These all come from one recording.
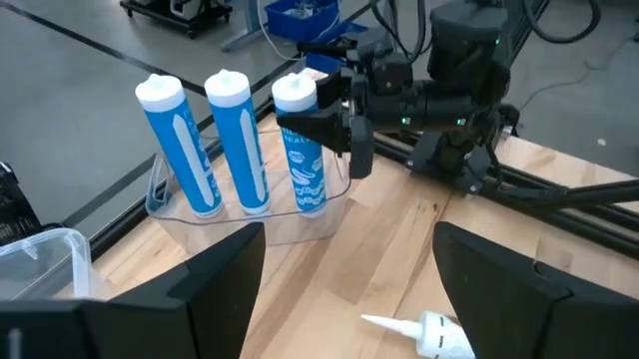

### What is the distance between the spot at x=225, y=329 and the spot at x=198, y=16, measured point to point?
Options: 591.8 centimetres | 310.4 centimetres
310.4 centimetres

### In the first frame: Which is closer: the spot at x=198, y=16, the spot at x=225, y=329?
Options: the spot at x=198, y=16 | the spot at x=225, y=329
the spot at x=225, y=329

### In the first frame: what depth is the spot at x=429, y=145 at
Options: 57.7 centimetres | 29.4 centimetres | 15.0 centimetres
57.7 centimetres

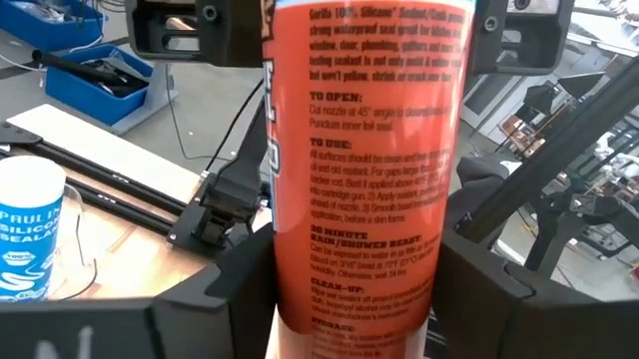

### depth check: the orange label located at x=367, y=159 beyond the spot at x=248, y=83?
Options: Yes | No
No

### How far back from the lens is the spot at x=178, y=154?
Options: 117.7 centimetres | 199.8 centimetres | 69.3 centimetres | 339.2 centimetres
199.8 centimetres

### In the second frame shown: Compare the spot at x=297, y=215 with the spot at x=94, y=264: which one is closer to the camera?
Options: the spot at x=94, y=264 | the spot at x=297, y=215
the spot at x=297, y=215

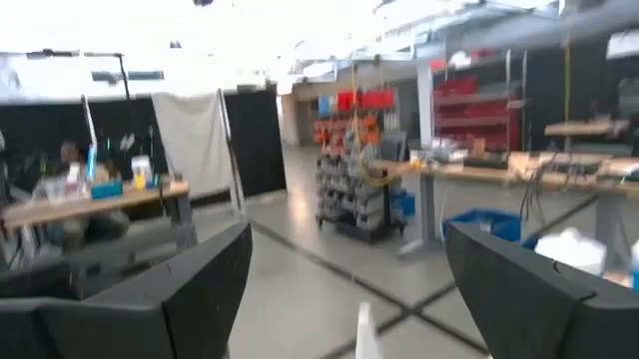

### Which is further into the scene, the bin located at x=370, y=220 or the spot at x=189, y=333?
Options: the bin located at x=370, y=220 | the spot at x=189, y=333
the bin located at x=370, y=220

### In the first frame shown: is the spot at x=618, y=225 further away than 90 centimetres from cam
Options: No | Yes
No

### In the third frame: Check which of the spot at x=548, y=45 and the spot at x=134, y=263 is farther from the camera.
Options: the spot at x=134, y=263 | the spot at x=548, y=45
the spot at x=548, y=45

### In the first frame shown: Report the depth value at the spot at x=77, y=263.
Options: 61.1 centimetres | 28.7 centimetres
28.7 centimetres

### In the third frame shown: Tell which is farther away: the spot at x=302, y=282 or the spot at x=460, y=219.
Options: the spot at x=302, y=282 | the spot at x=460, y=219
the spot at x=460, y=219

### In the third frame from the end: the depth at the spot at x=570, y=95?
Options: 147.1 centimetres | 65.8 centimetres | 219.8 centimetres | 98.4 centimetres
219.8 centimetres

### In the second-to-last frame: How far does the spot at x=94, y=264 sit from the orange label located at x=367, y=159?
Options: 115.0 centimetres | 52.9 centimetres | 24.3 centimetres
52.9 centimetres

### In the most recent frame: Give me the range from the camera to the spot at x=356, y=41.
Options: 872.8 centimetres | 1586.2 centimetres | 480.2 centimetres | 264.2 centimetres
480.2 centimetres

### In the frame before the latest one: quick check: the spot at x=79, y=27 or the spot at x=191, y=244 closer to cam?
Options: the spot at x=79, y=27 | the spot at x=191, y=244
the spot at x=191, y=244

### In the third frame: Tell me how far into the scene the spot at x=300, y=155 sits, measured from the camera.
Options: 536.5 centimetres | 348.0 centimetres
536.5 centimetres

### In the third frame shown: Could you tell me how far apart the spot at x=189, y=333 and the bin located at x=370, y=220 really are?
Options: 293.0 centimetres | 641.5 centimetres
293.0 centimetres

